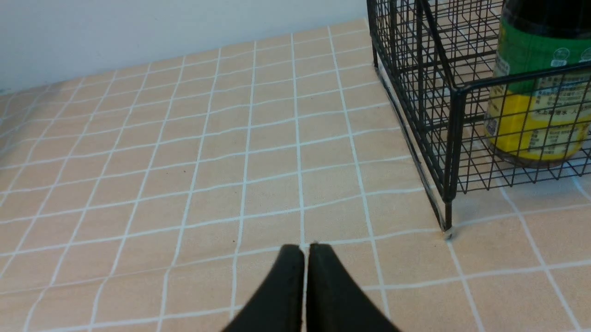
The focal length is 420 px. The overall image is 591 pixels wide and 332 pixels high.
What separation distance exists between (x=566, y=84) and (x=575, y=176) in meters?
0.10

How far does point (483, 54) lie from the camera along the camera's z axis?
0.42 metres

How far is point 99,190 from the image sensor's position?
15.17 inches

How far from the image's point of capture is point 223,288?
27.9 cm

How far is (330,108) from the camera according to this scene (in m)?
0.41

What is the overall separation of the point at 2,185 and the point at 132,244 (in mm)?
200

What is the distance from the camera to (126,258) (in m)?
0.32

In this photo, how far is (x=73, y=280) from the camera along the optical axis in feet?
1.02

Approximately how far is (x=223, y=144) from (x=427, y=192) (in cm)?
19.8

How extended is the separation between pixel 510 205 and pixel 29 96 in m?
0.59

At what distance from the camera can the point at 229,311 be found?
0.872 feet

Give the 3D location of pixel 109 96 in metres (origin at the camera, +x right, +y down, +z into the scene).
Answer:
(-0.235, -0.094, 0.523)

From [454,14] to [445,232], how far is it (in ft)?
1.05

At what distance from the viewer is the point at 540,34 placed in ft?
0.69

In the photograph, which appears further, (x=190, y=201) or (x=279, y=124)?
(x=279, y=124)

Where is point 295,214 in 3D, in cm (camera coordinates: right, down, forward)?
(-0.2, 3.3, 31.7)

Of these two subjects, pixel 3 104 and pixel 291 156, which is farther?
pixel 3 104

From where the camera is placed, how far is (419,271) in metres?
0.26

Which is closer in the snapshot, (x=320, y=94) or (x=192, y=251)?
(x=192, y=251)

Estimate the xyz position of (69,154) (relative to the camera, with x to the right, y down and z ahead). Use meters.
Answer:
(-0.240, -0.018, 0.441)

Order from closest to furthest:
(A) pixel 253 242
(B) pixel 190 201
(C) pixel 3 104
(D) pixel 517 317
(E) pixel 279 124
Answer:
(D) pixel 517 317 → (A) pixel 253 242 → (B) pixel 190 201 → (E) pixel 279 124 → (C) pixel 3 104

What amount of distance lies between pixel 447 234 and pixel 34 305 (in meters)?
0.29

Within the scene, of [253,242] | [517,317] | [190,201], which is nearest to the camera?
[517,317]
